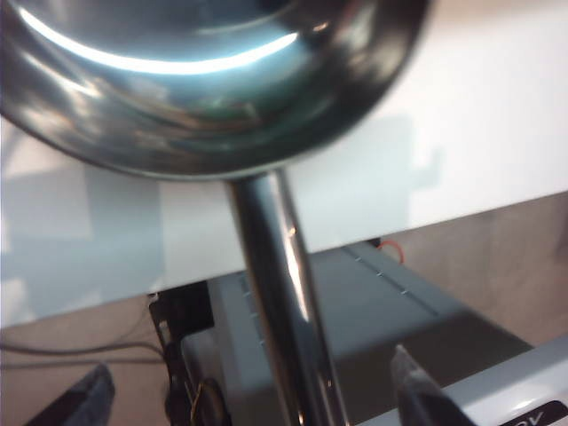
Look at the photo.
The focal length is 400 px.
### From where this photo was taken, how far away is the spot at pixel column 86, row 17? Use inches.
4.8

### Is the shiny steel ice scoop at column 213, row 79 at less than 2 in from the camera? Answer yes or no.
No.

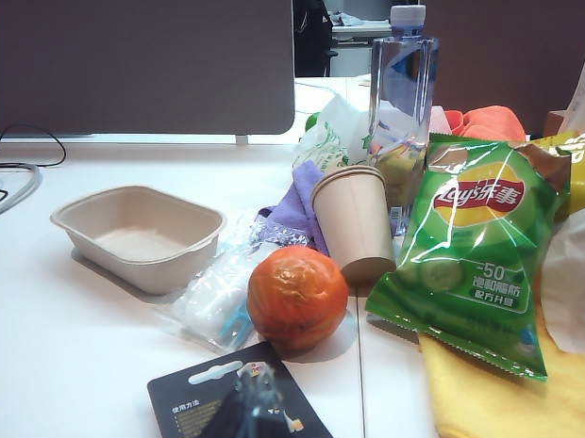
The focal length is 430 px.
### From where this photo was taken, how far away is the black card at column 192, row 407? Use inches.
10.7

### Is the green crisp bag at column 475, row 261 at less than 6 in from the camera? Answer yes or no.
No.

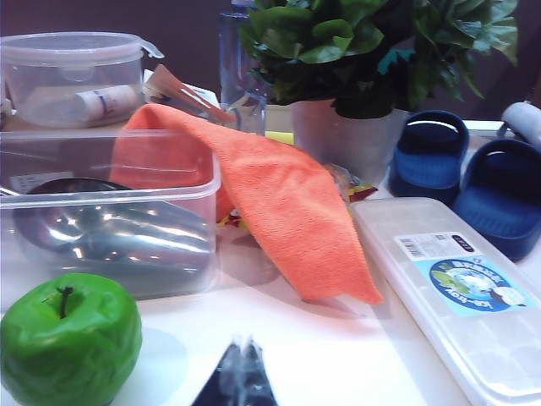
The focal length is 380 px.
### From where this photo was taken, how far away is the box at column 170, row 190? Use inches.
11.1

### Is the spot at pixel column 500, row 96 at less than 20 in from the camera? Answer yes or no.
No.

